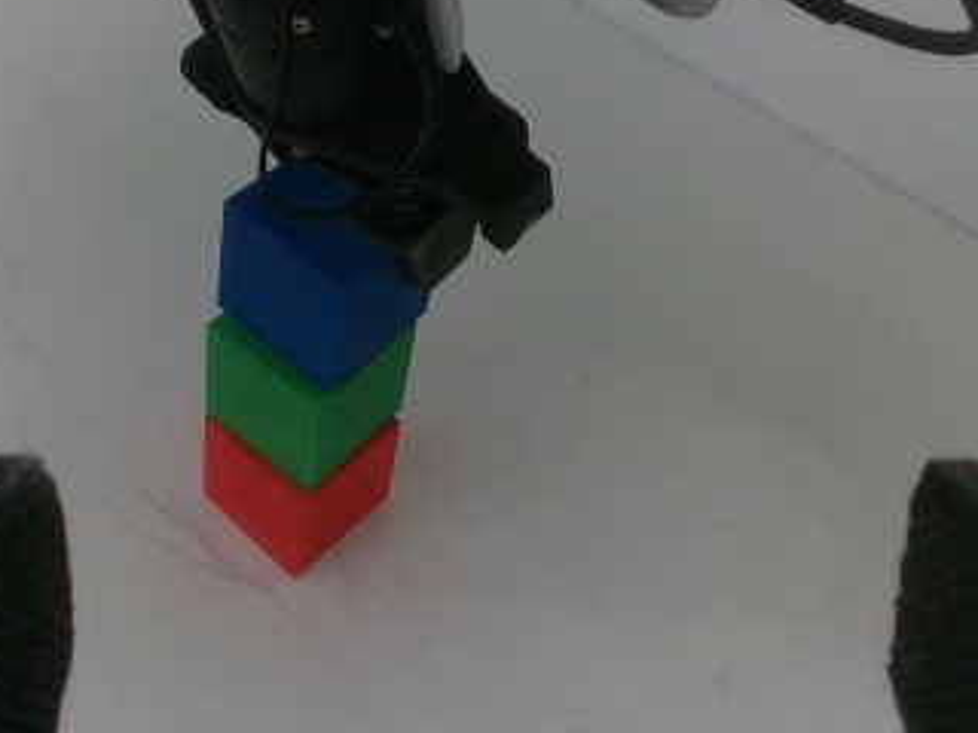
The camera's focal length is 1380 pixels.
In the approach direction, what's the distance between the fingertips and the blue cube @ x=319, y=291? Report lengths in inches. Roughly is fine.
10 in along the approach axis.

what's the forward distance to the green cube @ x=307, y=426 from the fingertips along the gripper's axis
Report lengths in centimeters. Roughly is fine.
It's 29 cm.

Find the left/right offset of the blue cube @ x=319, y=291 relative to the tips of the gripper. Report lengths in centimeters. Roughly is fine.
4 cm left or so.

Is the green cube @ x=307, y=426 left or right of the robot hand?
Left, that's it.

